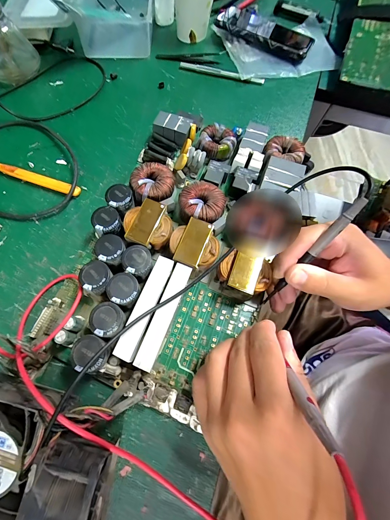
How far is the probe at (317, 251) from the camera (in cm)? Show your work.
Edge pixels: (365, 198), (263, 303)
True span ≈ 12.7 cm
Span in pixels = sqrt((365 - 263)^2 + (303 - 198)^2) = 146 px
Focal length ≈ 250 px
Distance from the camera = focal length * true span / span in pixels = 250 * 12.7 / 146 = 21.7 cm
